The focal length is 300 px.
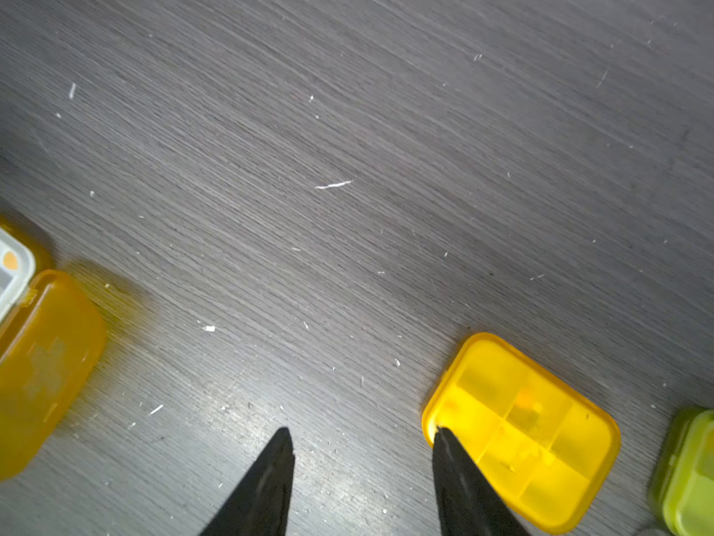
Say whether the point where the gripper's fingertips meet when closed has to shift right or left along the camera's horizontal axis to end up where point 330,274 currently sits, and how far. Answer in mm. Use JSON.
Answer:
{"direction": "left", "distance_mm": 22}

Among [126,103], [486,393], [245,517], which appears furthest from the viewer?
[126,103]

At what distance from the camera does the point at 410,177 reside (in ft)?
0.633

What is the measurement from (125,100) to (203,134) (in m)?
0.061

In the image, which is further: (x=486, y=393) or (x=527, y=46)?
(x=527, y=46)

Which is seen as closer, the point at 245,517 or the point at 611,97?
the point at 245,517

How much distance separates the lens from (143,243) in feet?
0.674

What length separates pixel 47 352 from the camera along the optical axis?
18.1 cm

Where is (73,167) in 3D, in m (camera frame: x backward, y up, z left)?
(-0.214, 0.063, 0.190)

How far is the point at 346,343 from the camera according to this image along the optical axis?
0.620 feet

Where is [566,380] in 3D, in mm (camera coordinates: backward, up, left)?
(-176, -64, -128)

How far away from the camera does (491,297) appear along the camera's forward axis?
0.183 m

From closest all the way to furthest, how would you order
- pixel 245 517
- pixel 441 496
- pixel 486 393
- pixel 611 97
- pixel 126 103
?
pixel 245 517
pixel 441 496
pixel 486 393
pixel 611 97
pixel 126 103

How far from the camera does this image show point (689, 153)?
0.178m

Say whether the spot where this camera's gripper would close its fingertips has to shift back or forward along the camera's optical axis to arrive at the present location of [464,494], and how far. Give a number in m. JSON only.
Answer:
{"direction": "back", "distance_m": 0.023}

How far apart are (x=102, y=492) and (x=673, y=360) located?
36.0 cm

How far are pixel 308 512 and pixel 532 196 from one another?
0.753ft

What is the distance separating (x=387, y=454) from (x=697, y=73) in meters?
0.300

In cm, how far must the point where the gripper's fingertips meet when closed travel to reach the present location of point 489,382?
9.7

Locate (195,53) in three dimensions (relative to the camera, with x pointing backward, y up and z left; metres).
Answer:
(-0.212, 0.136, 0.109)

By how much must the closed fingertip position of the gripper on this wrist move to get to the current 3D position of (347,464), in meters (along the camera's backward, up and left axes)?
(-0.089, -0.061, 0.011)

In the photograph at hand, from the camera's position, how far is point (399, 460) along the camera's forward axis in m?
0.182

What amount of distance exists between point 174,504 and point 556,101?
33.9 cm

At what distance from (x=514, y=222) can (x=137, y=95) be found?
0.264m

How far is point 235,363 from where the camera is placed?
19.4 cm

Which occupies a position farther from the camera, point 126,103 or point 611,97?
point 126,103

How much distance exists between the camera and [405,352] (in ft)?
0.610
